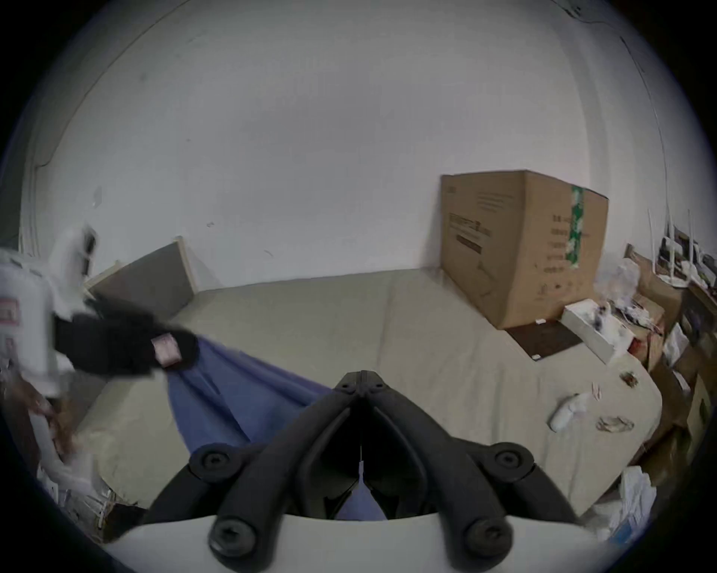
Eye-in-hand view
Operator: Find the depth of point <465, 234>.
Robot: 78.2 centimetres.
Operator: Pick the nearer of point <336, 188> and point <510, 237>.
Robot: Point <510, 237>.
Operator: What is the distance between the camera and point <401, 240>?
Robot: 106.6 centimetres.
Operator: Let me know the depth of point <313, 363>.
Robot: 54.4 centimetres.
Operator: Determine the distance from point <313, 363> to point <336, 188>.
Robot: 79.3 centimetres.
